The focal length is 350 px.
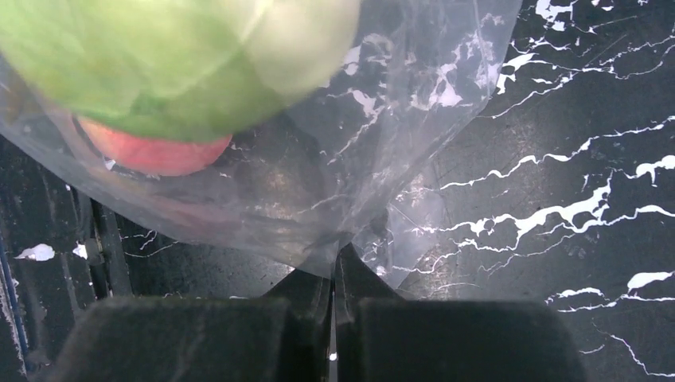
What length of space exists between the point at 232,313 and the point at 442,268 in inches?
8.34

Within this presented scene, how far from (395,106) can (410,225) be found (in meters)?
0.09

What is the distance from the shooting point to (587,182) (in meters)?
0.22

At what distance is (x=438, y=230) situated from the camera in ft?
0.74

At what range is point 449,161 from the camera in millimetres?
224

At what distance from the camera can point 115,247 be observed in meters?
0.25

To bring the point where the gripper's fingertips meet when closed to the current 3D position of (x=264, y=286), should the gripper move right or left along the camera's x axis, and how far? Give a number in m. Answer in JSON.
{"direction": "left", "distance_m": 0.049}

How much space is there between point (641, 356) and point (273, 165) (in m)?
0.26

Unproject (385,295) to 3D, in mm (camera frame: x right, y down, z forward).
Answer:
(11, 24, 82)

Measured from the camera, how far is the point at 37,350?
0.25 meters

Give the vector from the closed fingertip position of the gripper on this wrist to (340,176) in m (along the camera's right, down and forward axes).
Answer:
(0.003, -0.028, 0.019)

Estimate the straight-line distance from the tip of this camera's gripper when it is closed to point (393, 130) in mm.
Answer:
58

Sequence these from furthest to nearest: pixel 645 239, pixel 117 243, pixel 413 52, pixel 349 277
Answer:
pixel 117 243 > pixel 645 239 > pixel 413 52 > pixel 349 277

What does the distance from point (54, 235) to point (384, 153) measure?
9.90 inches

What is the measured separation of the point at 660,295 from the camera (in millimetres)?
216

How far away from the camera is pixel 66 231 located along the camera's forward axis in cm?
25.1

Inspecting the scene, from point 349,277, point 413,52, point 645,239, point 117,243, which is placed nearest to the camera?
point 349,277

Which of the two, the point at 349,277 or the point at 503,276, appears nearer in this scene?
the point at 349,277

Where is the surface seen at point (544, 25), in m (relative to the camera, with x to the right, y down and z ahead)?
(0.131, -0.108, 0.217)

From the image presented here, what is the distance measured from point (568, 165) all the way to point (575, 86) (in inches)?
1.99

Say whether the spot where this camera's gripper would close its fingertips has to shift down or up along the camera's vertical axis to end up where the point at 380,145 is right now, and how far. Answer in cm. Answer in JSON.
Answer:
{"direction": "up", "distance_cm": 4.2}

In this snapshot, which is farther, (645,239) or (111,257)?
(111,257)

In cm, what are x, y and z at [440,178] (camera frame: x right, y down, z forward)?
(6.7, -1.0, 22.5)

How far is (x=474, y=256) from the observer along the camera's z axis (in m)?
0.23

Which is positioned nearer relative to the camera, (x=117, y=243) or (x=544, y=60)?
(x=544, y=60)

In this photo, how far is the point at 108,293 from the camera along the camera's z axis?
251 millimetres

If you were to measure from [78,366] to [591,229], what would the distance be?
0.26 meters
